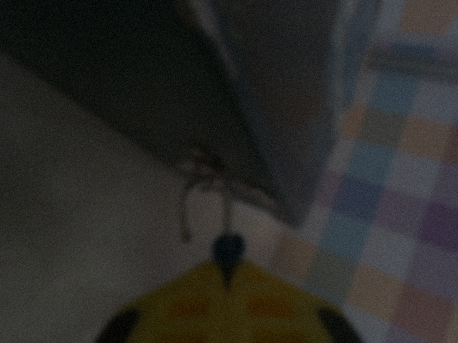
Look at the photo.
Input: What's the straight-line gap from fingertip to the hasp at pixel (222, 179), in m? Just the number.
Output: 0.033
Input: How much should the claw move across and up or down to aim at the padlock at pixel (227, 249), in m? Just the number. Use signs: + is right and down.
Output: [0.000, -0.009]
